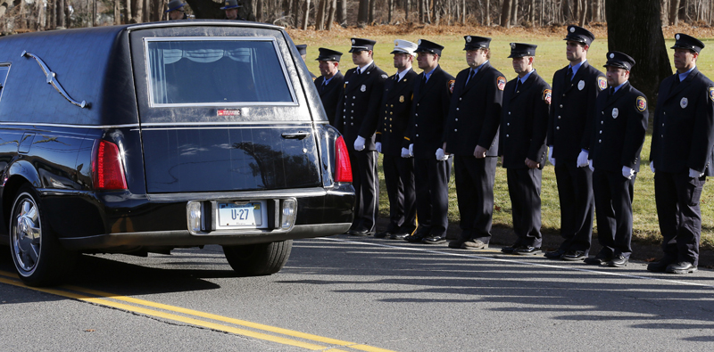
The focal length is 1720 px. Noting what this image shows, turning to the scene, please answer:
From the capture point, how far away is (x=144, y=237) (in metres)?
11.8

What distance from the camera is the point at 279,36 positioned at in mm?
13359

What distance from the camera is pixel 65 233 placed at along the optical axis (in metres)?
12.3

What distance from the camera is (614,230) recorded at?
1673 centimetres

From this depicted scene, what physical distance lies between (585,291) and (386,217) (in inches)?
388

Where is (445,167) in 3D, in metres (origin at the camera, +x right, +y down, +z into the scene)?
(1.00, -0.09, 19.50)

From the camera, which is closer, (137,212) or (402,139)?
(137,212)

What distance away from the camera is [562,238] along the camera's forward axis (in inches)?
758

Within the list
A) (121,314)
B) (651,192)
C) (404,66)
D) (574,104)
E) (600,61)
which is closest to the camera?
(121,314)

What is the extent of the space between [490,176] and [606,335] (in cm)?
791

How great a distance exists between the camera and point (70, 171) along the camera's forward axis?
1216cm

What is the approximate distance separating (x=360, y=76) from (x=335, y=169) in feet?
25.8

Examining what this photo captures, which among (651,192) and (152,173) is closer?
(152,173)

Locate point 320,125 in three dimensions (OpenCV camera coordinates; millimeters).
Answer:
(-276, -388, 13141)

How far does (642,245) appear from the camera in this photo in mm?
18391

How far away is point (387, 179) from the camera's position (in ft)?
68.7

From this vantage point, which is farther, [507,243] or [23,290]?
[507,243]

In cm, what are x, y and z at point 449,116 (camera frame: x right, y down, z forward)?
(100, -65, 1873)

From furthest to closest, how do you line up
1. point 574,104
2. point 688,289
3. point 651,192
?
point 651,192
point 574,104
point 688,289

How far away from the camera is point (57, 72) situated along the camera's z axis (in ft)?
43.3

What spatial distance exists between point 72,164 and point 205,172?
3.11ft

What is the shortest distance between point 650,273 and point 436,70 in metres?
4.86

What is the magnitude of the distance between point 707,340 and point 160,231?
3.75 metres
